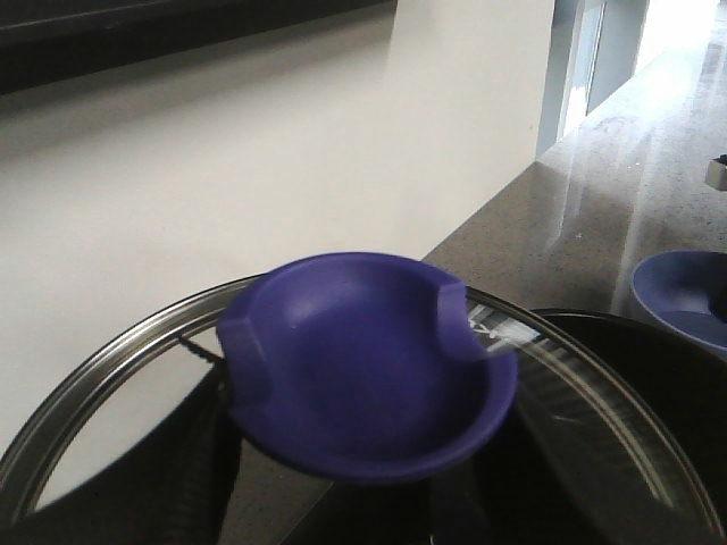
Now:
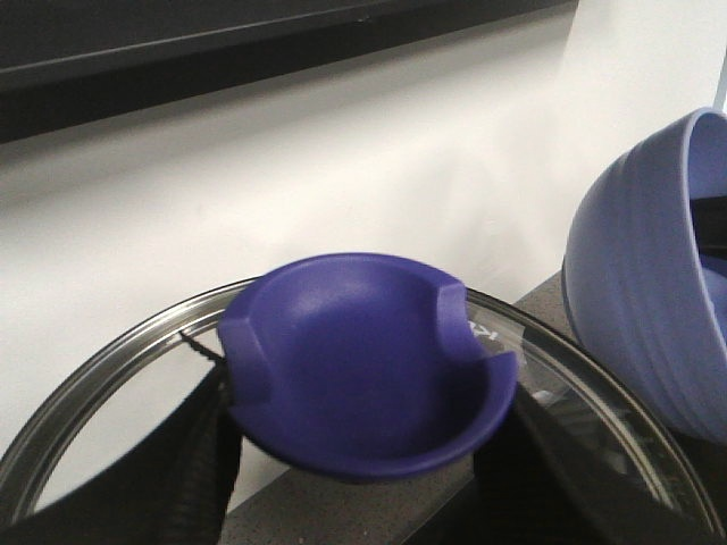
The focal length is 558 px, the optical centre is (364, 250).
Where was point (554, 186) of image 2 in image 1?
[395, 186]
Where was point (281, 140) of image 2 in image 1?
[58, 159]
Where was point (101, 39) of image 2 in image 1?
out of view
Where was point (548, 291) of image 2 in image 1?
hidden
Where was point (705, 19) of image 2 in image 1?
[525, 18]
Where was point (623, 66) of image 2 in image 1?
[449, 65]
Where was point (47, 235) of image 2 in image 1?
out of view
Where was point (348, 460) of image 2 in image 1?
on the gripper
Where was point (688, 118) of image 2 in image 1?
moved
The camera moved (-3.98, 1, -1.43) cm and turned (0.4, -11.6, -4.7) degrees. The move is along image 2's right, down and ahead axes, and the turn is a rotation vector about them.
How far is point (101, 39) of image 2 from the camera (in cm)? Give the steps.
Same point in image 1: out of view, so can't triangulate
Depth ~ 17.8 cm
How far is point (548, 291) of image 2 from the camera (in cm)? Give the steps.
Same point in image 1: hidden, so can't triangulate
Depth ~ 59.7 cm
